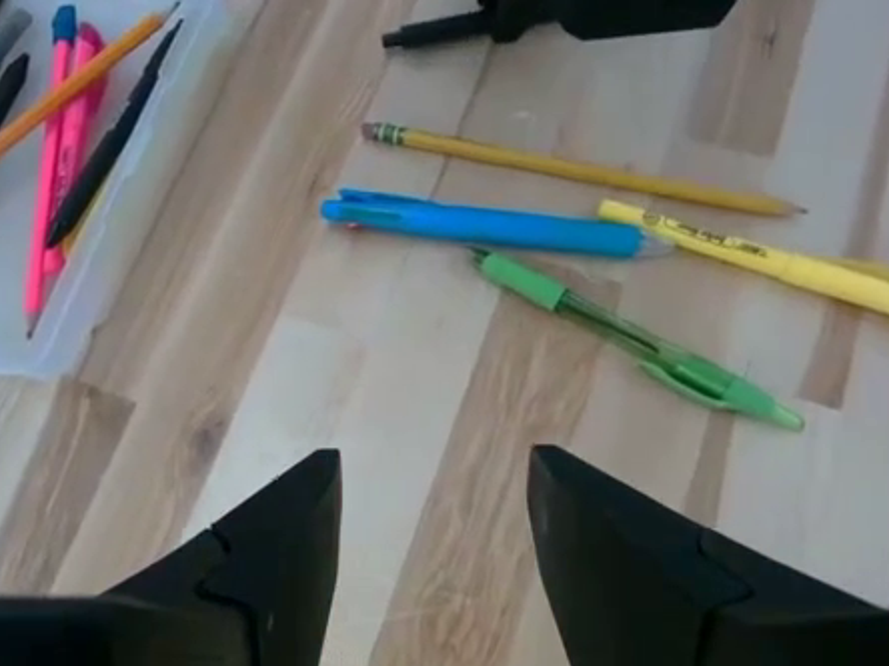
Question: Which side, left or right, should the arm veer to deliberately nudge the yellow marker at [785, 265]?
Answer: Right.

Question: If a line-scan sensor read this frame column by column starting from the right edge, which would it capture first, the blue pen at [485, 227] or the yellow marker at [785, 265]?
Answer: The yellow marker.

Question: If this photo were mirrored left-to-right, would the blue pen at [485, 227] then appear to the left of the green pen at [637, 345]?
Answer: No.

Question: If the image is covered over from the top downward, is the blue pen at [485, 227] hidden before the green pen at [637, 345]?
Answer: Yes.

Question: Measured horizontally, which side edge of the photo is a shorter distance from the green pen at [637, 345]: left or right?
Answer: Right.

